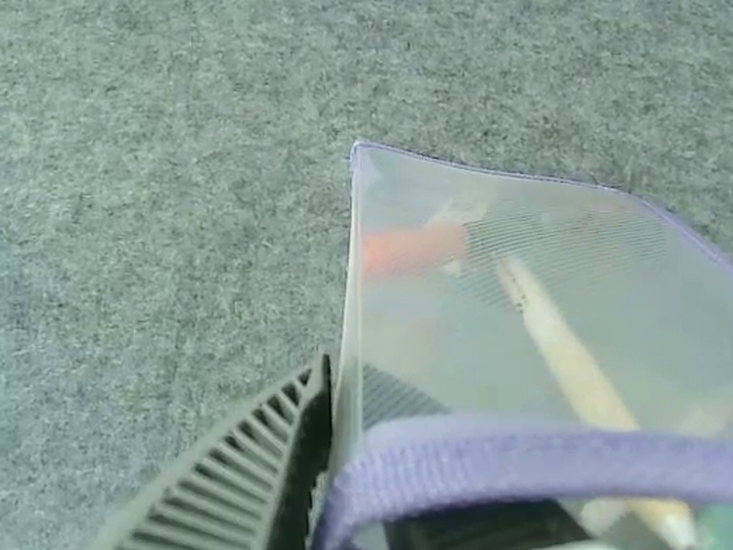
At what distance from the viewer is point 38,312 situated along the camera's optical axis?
26.3cm

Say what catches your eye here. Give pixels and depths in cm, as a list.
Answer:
- pouch (539,300): 25.1 cm

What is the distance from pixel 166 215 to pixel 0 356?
8.5 centimetres

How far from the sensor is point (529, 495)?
8.5cm

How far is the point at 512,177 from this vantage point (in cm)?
28.6

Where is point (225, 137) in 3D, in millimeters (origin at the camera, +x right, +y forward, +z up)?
(-64, 290, 63)

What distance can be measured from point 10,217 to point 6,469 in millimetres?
104

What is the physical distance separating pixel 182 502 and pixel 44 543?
0.19 metres

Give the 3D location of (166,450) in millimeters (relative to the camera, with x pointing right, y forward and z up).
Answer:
(-77, 247, -67)

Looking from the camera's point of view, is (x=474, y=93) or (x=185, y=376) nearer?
(x=185, y=376)

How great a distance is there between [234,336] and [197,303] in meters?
0.02

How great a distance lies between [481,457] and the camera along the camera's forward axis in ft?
0.29

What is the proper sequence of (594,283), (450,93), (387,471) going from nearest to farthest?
(387,471)
(594,283)
(450,93)

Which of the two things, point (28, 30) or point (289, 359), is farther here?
point (28, 30)

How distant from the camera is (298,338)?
262 millimetres

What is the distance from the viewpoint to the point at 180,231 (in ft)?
0.90

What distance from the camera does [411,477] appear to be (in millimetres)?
88

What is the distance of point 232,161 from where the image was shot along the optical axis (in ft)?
0.94
